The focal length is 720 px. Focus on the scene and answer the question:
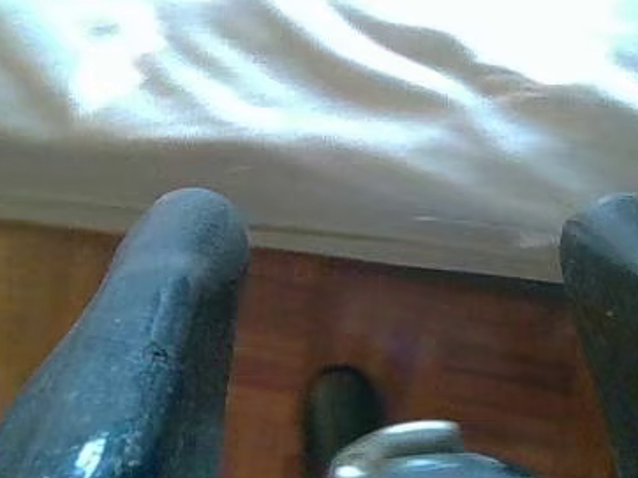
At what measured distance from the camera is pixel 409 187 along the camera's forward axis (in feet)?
0.982

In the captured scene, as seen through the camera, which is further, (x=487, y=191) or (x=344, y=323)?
(x=344, y=323)

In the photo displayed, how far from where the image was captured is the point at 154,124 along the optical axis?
286mm

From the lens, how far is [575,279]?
0.101m

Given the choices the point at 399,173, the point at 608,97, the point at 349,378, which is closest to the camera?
the point at 608,97

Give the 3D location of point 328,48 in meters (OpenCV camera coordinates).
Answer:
(0.004, -0.071, 0.260)

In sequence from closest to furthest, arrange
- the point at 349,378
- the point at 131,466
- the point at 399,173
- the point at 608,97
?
the point at 131,466 < the point at 608,97 < the point at 399,173 < the point at 349,378

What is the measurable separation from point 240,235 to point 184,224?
1.3 cm

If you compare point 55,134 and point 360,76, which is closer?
point 360,76

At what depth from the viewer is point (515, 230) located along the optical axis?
31.5cm

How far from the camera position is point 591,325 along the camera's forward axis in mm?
96

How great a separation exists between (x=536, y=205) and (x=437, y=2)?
0.298 ft

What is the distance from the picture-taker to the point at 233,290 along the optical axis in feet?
0.299

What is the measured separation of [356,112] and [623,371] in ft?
0.641

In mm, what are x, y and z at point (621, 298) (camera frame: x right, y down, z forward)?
(36, 7, 84)

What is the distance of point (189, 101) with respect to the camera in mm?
276

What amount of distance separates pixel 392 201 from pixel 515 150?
69mm

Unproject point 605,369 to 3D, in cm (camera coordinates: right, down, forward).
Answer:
(3.7, 1.7, 9.1)

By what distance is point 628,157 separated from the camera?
0.262 metres

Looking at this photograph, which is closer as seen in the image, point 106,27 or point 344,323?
point 106,27

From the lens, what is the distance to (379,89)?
0.862 ft

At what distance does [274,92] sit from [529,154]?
10.0 centimetres

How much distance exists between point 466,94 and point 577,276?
17.1 cm
